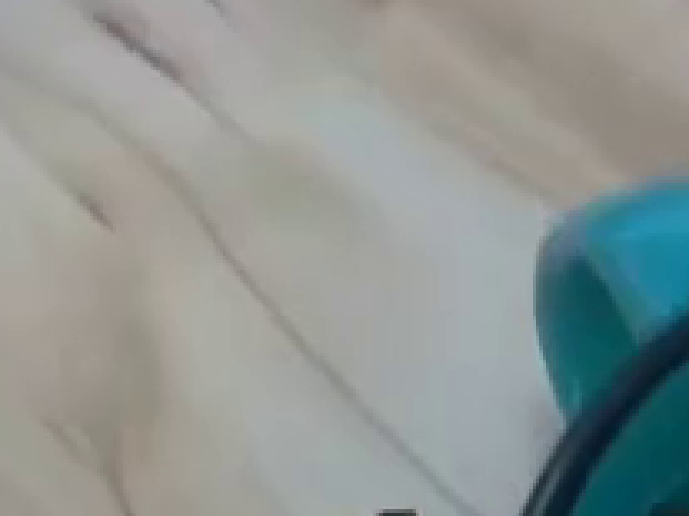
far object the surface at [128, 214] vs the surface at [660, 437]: the surface at [128, 214]
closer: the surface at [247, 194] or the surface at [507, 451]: the surface at [507, 451]
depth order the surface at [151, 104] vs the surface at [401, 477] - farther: the surface at [151, 104]
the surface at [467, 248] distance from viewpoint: 23.1 cm
